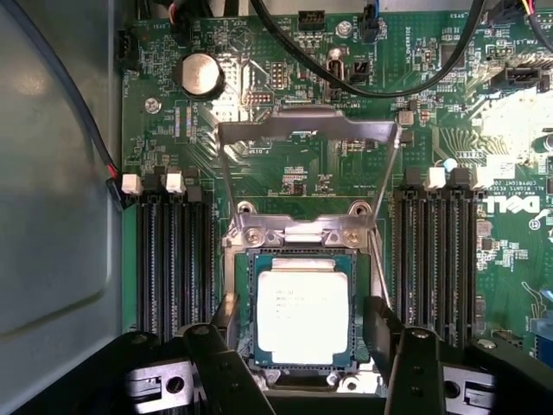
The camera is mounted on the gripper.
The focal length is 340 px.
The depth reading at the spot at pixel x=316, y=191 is 16.6 cm.
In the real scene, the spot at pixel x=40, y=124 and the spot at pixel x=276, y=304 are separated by 11.9 cm, point to point.
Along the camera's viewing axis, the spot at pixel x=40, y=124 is 12.0 cm out.
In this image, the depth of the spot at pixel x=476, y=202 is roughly 16.0 cm.
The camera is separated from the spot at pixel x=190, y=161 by 16.9 cm.
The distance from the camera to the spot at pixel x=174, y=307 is 16.8 cm.
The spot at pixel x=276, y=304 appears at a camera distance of 15.9 cm.
